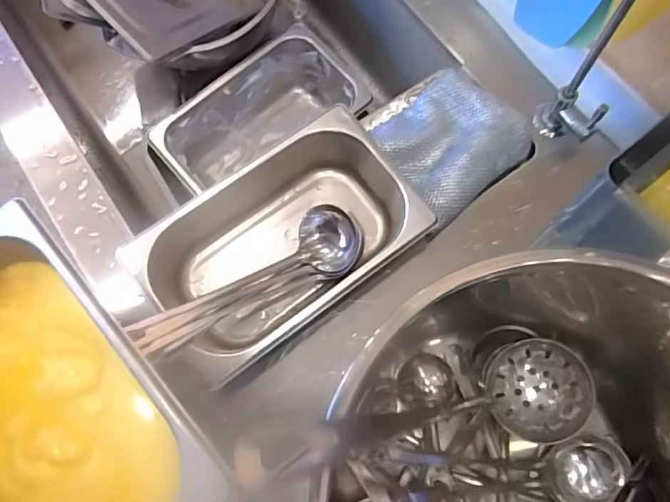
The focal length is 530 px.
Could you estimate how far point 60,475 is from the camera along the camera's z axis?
0.337m

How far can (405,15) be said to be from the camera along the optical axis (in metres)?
0.637

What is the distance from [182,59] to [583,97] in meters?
0.505

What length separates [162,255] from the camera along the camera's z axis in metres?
0.512

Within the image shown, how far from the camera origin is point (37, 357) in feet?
1.203

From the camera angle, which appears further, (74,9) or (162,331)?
(74,9)

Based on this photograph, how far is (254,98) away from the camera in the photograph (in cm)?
75.5

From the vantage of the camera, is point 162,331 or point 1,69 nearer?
point 162,331

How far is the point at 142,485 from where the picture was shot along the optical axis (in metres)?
0.333

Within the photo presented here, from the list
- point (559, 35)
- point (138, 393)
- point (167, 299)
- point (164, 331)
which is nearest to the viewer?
point (138, 393)

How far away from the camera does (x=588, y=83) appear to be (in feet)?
1.659

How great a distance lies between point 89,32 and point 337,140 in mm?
627

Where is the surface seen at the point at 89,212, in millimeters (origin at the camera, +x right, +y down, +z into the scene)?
(-250, -40, 544)

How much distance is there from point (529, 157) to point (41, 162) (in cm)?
50.0

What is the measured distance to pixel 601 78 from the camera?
49.9cm

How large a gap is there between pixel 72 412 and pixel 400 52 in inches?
23.07

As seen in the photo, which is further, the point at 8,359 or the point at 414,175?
the point at 414,175

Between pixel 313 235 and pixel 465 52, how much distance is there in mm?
282

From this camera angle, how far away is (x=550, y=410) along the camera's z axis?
432 millimetres

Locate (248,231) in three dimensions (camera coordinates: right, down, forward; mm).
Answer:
(-90, -20, 557)

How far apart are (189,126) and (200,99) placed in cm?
4.2

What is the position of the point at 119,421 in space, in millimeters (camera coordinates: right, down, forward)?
(-139, 110, 345)

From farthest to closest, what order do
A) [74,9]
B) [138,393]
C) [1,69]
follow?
[74,9], [1,69], [138,393]
